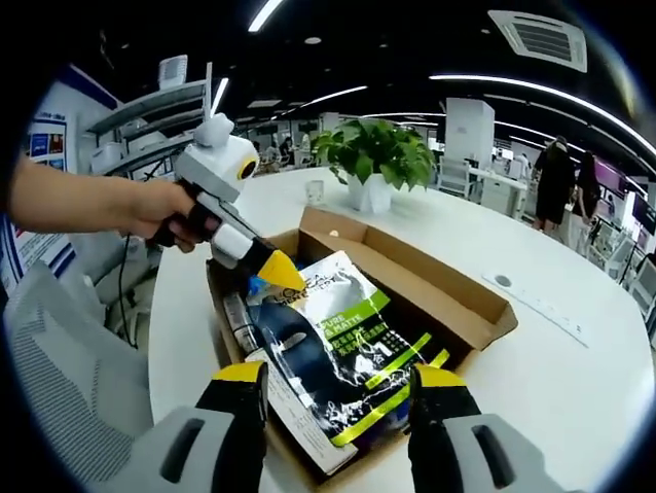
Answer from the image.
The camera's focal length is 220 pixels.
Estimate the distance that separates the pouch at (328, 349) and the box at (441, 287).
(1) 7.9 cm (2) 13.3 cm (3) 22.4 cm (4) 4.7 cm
3

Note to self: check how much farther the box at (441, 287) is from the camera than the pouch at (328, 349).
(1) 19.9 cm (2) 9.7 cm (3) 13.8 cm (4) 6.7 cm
3

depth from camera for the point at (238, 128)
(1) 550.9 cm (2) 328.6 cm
1

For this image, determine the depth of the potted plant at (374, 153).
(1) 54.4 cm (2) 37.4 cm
1

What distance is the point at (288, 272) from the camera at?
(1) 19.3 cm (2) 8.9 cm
1

